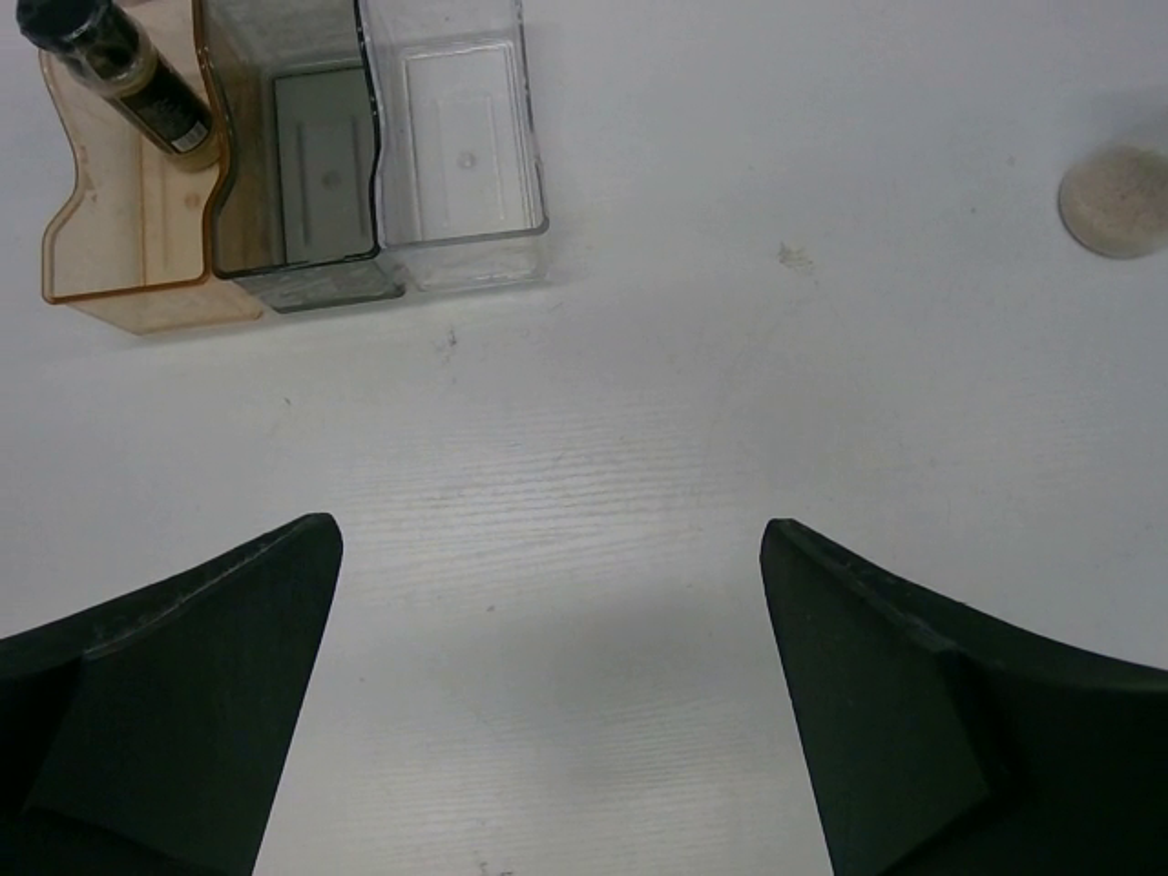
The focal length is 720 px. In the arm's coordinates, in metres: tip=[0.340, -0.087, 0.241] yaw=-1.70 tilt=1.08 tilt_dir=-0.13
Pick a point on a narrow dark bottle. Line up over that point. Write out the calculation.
Narrow dark bottle: pixel (128, 73)
Going straight down, the gripper lands at: (564, 568)
Offset right in the picture ≈ -0.203 m
Offset up in the picture ≈ 0.223 m
Picture right, in the arm's axes = (cos(yaw), sin(yaw)) = (cos(-1.70), sin(-1.70)) = (-0.129, -0.992)
Picture up, in the arm's axes = (-sin(yaw), cos(yaw)) = (0.992, -0.129)
Move = offset right · picture right + offset up · picture up = -0.203 · (-0.129, -0.992) + 0.223 · (0.992, -0.129) = (0.247, 0.173) m
New position = tip + move = (0.340, -0.087) + (0.247, 0.173) = (0.587, 0.086) m
Distance to move = √(0.247² + 0.173²) = 0.302 m
Lined up before the move (within 0.02 m)? 0.302 ≥ 0.02, so no
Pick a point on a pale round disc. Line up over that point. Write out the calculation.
Pale round disc: pixel (1117, 203)
Going straight down, the gripper lands at: (564, 568)
Offset right in the picture ≈ 0.294 m
Offset up in the picture ≈ 0.192 m
Picture right, in the arm's axes = (cos(yaw), sin(yaw)) = (cos(-1.70), sin(-1.70)) = (-0.129, -0.992)
Picture up, in the arm's axes = (-sin(yaw), cos(yaw)) = (0.992, -0.129)
Move = offset right · picture right + offset up · picture up = 0.294 · (-0.129, -0.992) + 0.192 · (0.992, -0.129) = (0.153, -0.316) m
New position = tip + move = (0.340, -0.087) + (0.153, -0.316) = (0.493, -0.403) m
Distance to move = √(0.153² + (-0.316)²) = 0.351 m
Lined up before the move (within 0.02 m)? 0.351 ≥ 0.02, so no
